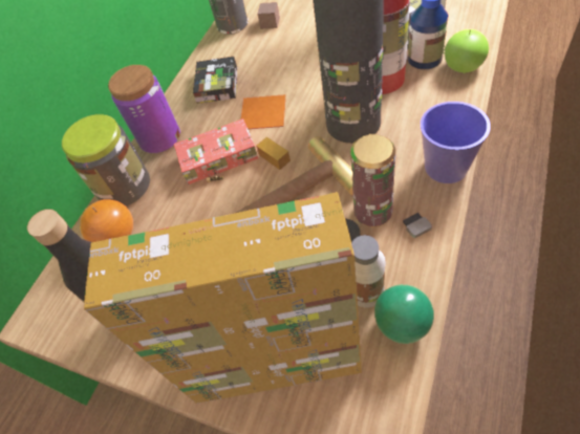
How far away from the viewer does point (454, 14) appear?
0.906 meters

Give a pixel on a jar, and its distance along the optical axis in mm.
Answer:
(106, 159), 669 mm

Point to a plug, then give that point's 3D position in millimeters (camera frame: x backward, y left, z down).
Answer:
[416, 225], at (-653, -169, 12)

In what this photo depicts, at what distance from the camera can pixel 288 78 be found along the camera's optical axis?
0.871 metres

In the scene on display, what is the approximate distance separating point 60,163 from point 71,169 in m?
0.037

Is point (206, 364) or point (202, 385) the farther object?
point (202, 385)

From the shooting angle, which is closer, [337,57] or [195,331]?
[195,331]

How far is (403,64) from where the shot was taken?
783 mm

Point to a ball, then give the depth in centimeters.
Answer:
(404, 313), 53.2 centimeters

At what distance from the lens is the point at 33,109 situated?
2.984 feet

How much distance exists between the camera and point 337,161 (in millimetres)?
712

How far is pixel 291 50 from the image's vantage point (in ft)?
3.000

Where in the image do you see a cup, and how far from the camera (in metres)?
[452,132], 0.697 metres

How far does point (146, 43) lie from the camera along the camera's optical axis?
117.9 centimetres

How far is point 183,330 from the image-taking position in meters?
0.400

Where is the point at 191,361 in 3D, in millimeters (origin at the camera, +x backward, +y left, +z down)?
(-458, 93, 136)

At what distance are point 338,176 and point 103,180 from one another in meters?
0.340

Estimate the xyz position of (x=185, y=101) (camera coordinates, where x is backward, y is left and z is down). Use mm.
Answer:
(-876, 191, -211)

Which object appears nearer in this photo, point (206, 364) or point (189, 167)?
point (206, 364)

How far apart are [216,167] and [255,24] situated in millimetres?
388

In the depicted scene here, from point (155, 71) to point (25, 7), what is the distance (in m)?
0.411
